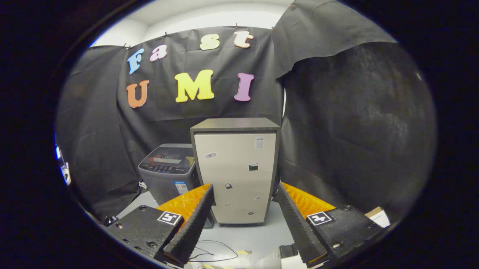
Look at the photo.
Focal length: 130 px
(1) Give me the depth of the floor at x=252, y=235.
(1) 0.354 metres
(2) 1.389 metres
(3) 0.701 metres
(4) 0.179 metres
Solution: (3)
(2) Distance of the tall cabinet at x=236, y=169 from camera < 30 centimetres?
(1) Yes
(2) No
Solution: (2)
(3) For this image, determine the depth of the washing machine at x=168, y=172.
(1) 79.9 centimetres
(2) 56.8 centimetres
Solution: (2)
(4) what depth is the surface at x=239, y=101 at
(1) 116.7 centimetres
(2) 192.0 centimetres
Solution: (1)
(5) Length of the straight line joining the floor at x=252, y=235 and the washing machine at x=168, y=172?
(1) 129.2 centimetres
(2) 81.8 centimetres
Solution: (2)
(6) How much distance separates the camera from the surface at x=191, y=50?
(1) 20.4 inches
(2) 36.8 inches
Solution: (2)
